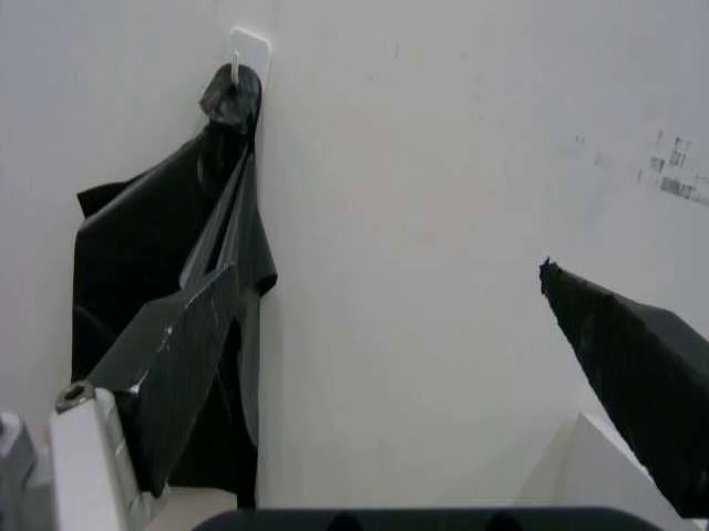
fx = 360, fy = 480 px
distance camera the surface at (396, 451)
Measure in centimeters. Reply in plain English.
=> From where the picture was taken, the surface at (396, 451) is about 47.9 centimetres away.
Could you tell me how far apart the surface at (94, 96) and the surface at (675, 62) really are? Measure in centimeters. Reply in plain English.
=> Straight-line distance, the surface at (94, 96) to the surface at (675, 62): 68.5 centimetres.
From where this photo was taken, how far away is the surface at (503, 175)? Measure in centimeters. Reply in plain English.
=> From the viewpoint of this photo, the surface at (503, 175) is 43.0 centimetres away.
Distance, the surface at (503, 175) to the surface at (268, 403)? Measure in centimeters. Reply in plain English.
=> The distance from the surface at (503, 175) to the surface at (268, 403) is 36.7 centimetres.
Distance of the surface at (268, 403) from the lens? Measure in centimeters. Reply in plain English.
=> From where the picture was taken, the surface at (268, 403) is about 47.2 centimetres away.
What is the distance between the surface at (208, 199) and the surface at (396, 451), measured point to point? Measure in centimeters. Reply in plain English.
=> The actual distance between the surface at (208, 199) and the surface at (396, 451) is close to 33.6 centimetres.
Camera distance of the surface at (94, 96)? Measure in centimeters. Reply in plain English.
=> The camera is separated from the surface at (94, 96) by 42.5 centimetres.
